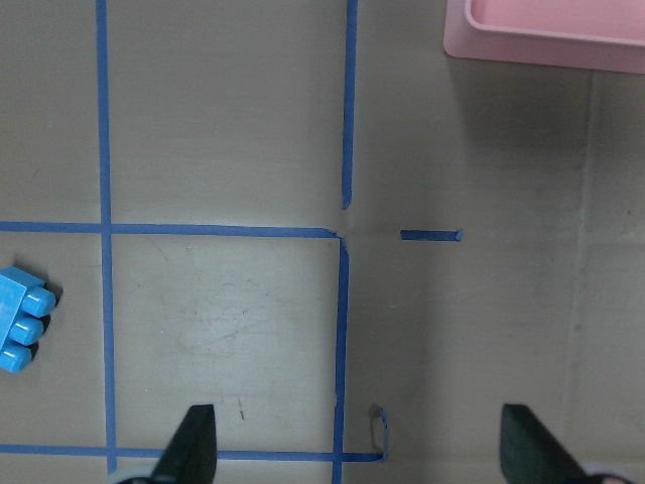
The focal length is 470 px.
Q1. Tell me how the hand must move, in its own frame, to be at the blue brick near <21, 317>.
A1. 313 millimeters to the left / 48 millimeters down / 291 millimeters forward

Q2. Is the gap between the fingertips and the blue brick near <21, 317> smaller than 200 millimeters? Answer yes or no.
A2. No

